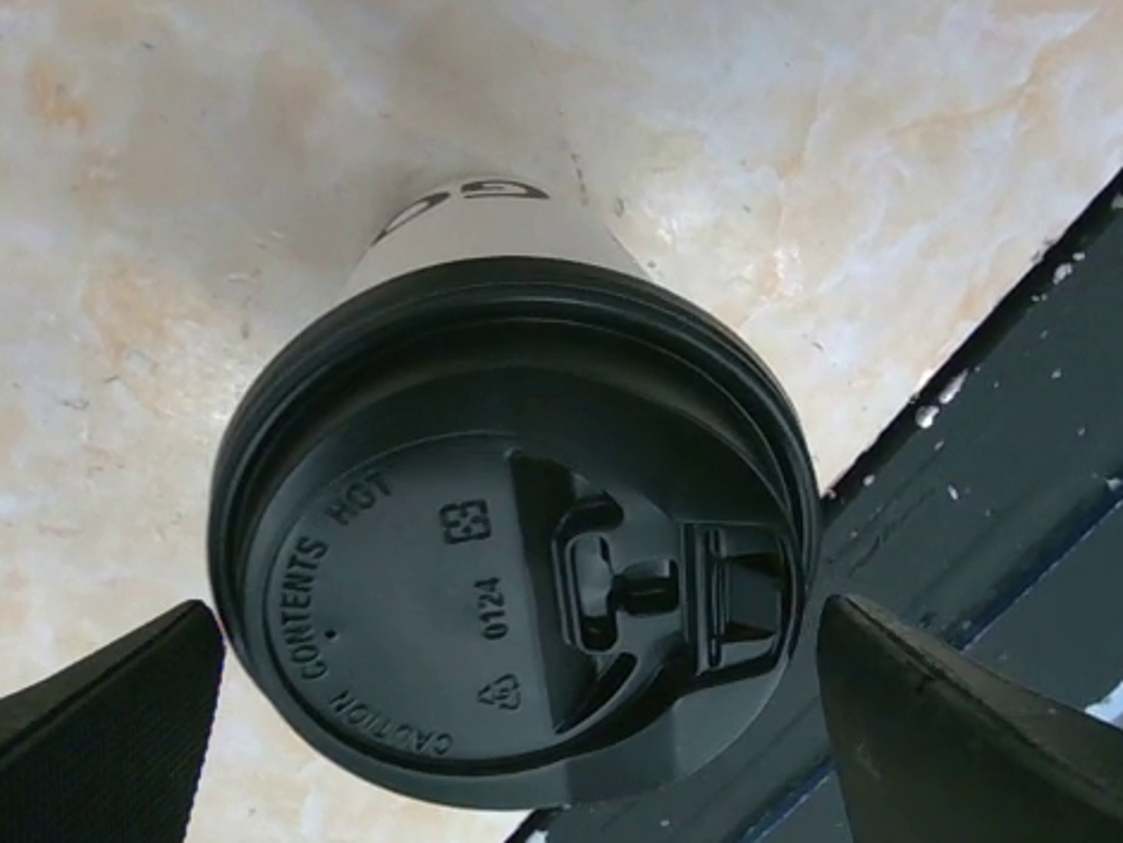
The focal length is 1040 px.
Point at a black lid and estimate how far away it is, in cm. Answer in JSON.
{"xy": [512, 536], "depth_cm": 13.5}
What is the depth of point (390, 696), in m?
0.15
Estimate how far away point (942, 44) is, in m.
0.22
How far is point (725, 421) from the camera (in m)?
0.13
